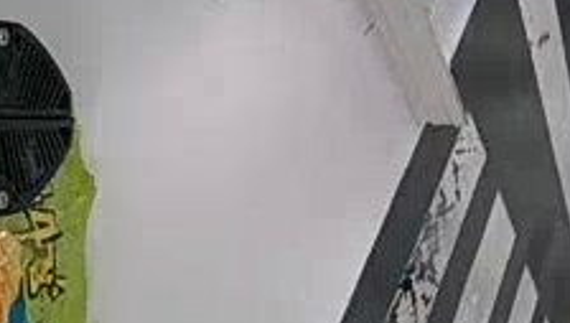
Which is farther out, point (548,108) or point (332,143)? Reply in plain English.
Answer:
Point (548,108).
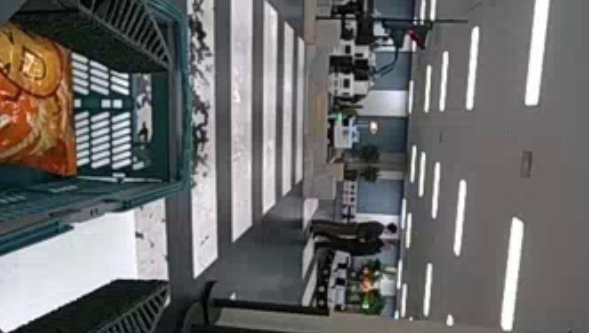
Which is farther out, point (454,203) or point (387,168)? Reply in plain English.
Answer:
Point (387,168).
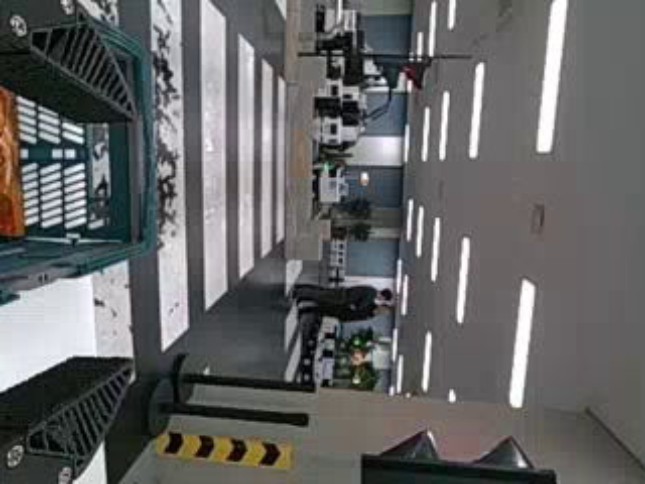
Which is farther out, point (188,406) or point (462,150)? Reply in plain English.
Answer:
Point (462,150).
